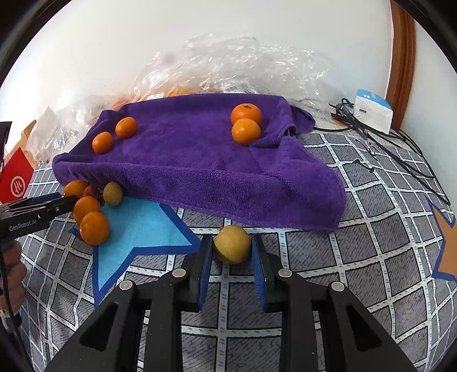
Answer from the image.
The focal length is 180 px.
Tell me how wide the yellow-green fruit located at 232,244 is. I need it in centimeters.
=> To grasp the yellow-green fruit located at 232,244, the gripper must open about 2.5 cm.
Work out how far the yellow-green fruit located at 232,244 is from the camera's viewpoint. I need it in centimeters.
=> The yellow-green fruit located at 232,244 sits 10.7 cm from the camera.
